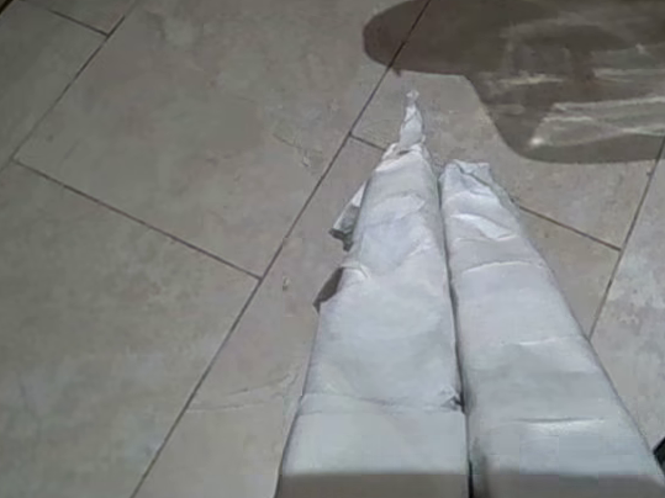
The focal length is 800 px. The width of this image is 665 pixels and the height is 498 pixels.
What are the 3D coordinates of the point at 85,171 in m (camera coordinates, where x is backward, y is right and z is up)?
(-0.935, -0.285, 0.090)

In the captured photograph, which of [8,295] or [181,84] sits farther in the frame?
[181,84]

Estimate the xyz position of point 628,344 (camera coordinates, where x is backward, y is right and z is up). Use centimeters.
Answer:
(-83.0, 30.8, -9.9)

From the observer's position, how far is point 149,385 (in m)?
0.830

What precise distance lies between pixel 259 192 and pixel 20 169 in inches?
11.02

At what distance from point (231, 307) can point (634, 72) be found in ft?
1.858

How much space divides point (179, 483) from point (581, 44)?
0.698 metres

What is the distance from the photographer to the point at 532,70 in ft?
3.207

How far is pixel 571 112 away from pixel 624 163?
3.49 inches

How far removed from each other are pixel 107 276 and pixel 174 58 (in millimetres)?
297

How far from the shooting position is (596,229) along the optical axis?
2.904ft

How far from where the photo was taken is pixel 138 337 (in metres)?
0.851

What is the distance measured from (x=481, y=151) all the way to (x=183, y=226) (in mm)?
356

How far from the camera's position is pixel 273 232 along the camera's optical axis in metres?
0.898

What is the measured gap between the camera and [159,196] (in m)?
0.921

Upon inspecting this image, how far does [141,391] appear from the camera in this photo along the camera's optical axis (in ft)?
2.715

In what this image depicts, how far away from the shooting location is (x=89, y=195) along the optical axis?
922 millimetres

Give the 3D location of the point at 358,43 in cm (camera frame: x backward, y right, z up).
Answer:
(-100.2, 3.2, 26.0)

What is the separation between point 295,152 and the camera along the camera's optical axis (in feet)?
3.082
